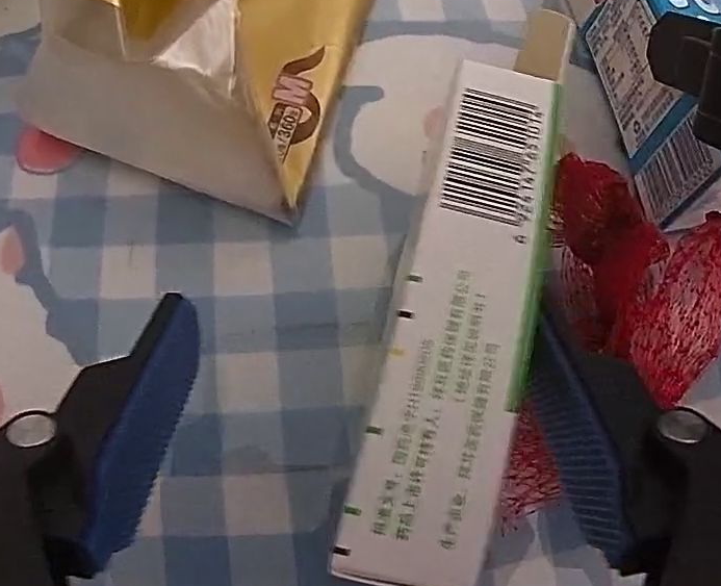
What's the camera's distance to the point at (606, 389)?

Depth: 8.8cm.

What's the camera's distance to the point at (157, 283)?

Depth: 15.5cm.

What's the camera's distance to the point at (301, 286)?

Depth: 15.9cm.

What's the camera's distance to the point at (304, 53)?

Depth: 16.7cm.

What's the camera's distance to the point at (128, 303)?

Depth: 15.3cm.

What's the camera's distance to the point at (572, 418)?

Depth: 9.1cm.

